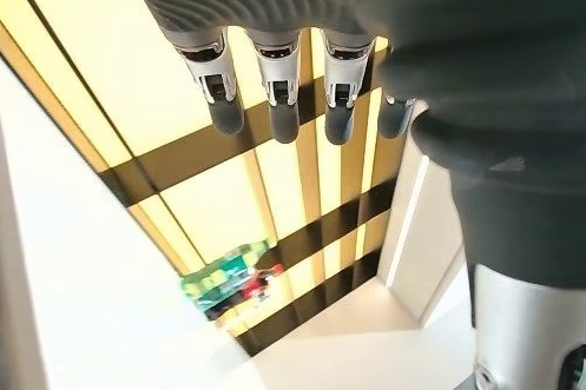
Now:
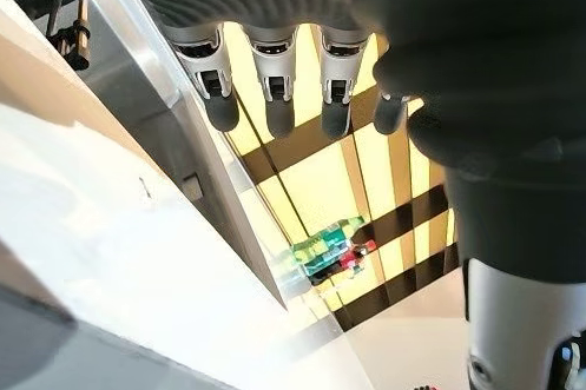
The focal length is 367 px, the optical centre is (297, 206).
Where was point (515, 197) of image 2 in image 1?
on the gripper
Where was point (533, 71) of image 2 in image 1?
on the gripper
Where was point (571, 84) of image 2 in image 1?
on the gripper
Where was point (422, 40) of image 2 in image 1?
on the gripper
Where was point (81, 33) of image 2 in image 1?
out of view
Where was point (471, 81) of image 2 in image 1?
on the gripper
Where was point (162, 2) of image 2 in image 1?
on the gripper
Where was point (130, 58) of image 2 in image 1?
out of view
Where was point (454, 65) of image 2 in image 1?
on the gripper
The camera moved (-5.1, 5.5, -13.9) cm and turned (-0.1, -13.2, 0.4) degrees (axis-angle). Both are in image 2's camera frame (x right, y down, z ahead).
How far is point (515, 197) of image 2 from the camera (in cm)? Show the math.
Same point in image 1: it moves with the camera, so can't triangulate
Estimated depth ≈ 6.8 cm
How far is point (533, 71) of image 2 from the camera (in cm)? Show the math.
Same point in image 1: it moves with the camera, so can't triangulate
Estimated depth ≈ 5.4 cm
